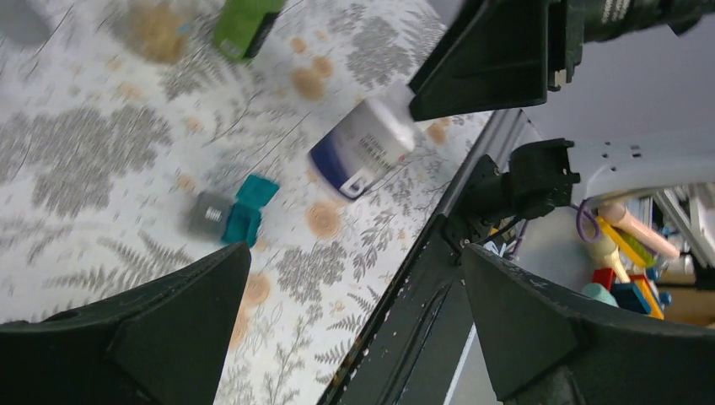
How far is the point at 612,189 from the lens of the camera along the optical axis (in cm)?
41.8

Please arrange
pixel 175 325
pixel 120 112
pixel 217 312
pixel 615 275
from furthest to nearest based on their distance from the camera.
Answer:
pixel 615 275 → pixel 120 112 → pixel 217 312 → pixel 175 325

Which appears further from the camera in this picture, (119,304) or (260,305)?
(260,305)

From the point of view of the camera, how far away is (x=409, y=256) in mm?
464

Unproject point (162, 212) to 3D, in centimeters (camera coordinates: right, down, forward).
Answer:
(-16.9, 0.5, 31.0)

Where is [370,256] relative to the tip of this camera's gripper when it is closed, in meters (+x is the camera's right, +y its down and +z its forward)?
(0.015, 0.040, 0.272)

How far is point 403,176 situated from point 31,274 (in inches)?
15.22

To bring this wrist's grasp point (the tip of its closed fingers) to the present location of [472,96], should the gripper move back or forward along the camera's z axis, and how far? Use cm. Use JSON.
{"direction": "forward", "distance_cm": 7.5}

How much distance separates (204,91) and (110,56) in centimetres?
8.2

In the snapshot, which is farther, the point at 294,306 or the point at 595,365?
the point at 294,306

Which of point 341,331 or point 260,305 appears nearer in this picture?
point 260,305

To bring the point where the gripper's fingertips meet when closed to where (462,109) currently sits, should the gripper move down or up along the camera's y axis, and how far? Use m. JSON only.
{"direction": "up", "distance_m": 0.080}

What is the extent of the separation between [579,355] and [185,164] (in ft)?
1.109

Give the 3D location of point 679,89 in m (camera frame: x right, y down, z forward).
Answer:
(0.533, -0.195, 0.598)

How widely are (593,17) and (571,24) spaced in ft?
0.069

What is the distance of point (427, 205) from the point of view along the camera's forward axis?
19.75 inches

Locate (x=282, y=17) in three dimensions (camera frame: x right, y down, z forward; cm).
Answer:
(-9.6, -23.8, 45.4)

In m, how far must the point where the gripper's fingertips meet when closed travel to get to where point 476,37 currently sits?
0.150

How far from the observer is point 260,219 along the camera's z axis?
0.359m

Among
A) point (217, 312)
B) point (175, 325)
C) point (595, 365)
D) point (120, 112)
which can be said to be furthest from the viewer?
point (120, 112)

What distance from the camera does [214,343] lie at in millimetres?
116

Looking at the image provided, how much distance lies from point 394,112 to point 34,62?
0.294 m

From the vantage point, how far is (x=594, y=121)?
2.291ft

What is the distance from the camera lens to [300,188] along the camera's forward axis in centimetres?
39.4

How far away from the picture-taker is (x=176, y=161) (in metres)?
0.329

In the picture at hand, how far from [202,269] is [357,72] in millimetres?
444

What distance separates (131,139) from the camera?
0.312 metres
